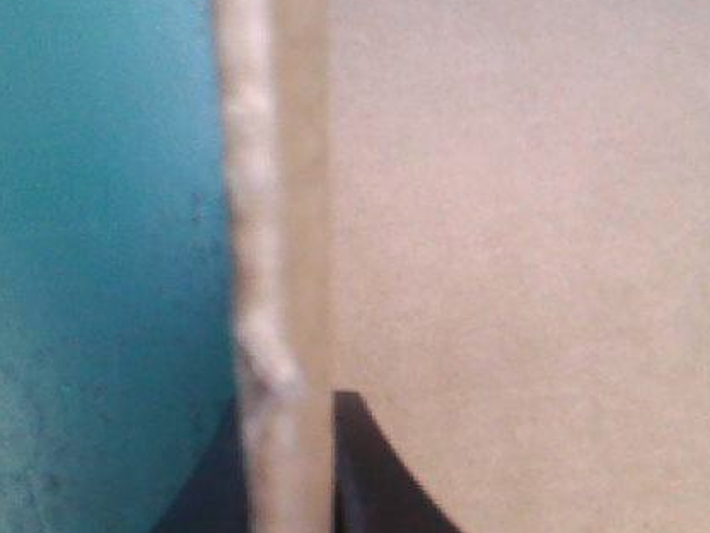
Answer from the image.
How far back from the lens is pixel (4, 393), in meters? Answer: 0.236
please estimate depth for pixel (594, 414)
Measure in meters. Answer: 0.248
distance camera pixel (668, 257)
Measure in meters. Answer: 0.247
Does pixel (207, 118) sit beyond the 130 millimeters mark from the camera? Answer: yes
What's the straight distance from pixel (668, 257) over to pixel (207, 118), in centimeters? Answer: 13.6
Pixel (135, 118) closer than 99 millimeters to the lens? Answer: no
